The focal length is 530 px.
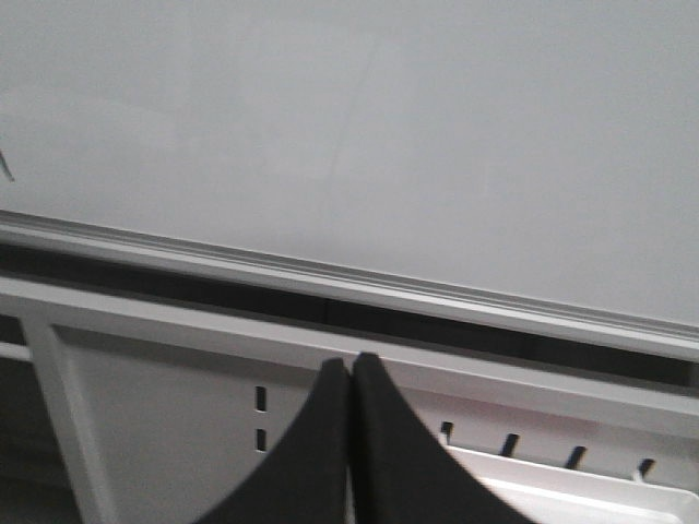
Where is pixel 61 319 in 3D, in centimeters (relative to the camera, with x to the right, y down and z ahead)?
(-17.8, 4.2, 32.8)

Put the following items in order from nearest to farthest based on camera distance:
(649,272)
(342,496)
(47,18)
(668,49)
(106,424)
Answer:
(342,496)
(668,49)
(47,18)
(649,272)
(106,424)

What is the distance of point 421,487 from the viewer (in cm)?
6.8

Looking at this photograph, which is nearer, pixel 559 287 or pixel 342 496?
pixel 342 496

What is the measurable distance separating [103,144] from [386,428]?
232mm

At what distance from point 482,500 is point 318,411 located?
3.3cm

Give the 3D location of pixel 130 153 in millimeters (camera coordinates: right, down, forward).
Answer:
(-108, -47, 261)

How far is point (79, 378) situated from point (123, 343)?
55 mm

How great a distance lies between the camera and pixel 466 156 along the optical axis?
0.790ft

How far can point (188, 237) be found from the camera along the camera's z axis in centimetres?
28.5

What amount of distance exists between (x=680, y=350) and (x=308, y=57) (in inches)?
8.85

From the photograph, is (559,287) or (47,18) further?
(559,287)

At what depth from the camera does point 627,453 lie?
324 mm

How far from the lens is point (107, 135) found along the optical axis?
10.15 inches

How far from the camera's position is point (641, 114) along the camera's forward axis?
0.222 metres

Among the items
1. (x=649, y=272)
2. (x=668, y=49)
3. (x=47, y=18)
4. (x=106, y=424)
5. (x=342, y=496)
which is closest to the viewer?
(x=342, y=496)

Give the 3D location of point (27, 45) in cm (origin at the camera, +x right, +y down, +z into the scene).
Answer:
(-14.5, -9.1, 23.9)

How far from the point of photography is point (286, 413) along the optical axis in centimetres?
35.7

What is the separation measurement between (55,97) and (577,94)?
0.233m

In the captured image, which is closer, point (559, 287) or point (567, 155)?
point (567, 155)

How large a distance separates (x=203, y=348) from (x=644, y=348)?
0.241 m

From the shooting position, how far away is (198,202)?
0.890 feet

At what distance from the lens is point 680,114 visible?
220mm
